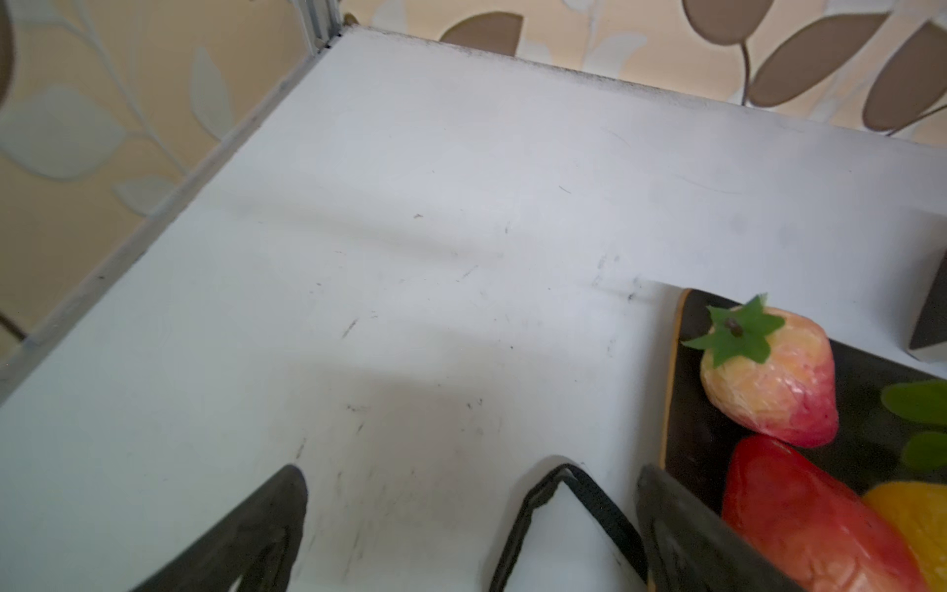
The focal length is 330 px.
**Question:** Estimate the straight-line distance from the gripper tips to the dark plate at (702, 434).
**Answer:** 14 cm

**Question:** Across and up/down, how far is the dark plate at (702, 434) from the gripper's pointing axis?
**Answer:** 12 cm to the right and 4 cm down

